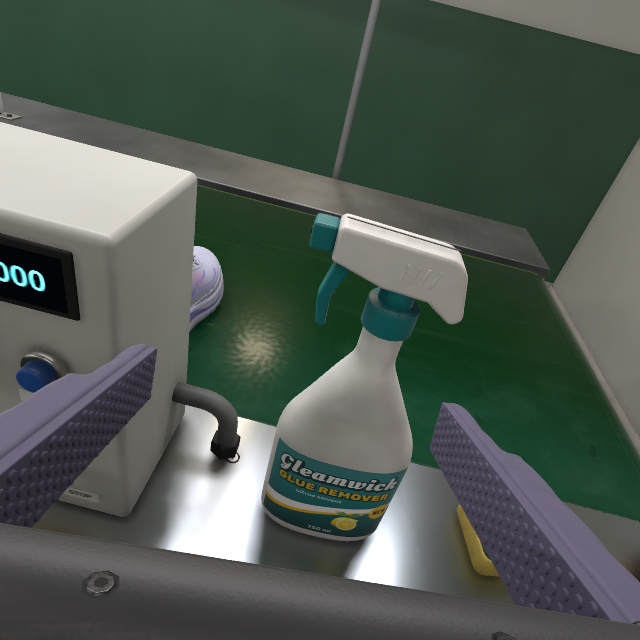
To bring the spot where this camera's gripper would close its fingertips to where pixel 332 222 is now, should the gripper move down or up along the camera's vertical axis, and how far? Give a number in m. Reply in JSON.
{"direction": "up", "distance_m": 0.090}

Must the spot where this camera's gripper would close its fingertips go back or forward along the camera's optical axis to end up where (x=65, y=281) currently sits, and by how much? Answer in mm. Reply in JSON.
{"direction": "forward", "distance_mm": 29}

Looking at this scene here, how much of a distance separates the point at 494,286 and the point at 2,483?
865 millimetres

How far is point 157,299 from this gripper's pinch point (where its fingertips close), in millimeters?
145

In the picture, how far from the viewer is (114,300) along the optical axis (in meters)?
0.24

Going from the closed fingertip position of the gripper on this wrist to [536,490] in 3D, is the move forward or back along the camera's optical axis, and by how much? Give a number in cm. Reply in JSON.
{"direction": "back", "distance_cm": 6.6}

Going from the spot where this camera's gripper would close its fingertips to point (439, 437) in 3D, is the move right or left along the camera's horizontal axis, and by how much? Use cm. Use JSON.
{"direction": "right", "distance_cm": 6.3}

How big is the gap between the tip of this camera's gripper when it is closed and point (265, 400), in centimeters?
30.6

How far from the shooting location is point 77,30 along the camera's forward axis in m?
2.18

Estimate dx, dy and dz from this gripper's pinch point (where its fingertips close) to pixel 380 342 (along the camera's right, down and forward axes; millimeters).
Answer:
(47, -22, 74)

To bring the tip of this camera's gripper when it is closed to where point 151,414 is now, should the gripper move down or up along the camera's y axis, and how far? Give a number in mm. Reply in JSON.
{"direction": "down", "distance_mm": 37}

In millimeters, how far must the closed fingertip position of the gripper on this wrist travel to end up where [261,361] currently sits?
353

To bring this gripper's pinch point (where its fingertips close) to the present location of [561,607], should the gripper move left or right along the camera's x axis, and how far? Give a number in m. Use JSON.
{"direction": "right", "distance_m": 0.066}

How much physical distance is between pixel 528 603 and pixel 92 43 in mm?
2769

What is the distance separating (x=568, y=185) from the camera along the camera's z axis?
223.5 centimetres

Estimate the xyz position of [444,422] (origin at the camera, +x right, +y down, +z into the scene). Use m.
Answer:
(0.055, 0.045, 0.199)

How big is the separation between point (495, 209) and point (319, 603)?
253.6 centimetres

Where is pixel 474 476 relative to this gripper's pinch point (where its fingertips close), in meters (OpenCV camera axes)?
(0.065, 0.019, -0.045)

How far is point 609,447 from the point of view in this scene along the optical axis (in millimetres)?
558

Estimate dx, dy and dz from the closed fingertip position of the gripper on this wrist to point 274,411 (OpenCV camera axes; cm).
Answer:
(-3.9, 6.3, 28.7)
